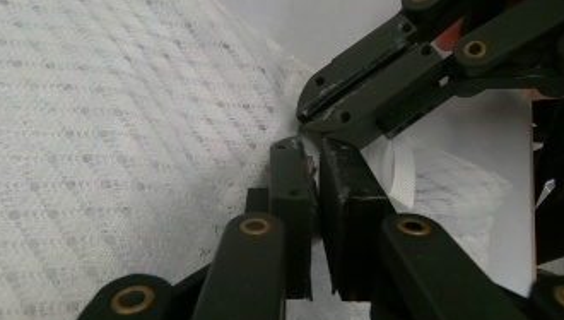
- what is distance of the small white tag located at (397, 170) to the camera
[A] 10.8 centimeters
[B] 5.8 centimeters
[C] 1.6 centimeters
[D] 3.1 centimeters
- A
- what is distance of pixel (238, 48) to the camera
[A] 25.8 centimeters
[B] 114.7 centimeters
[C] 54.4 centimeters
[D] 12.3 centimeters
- D
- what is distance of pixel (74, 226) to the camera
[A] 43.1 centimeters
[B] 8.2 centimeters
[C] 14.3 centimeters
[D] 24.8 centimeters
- B
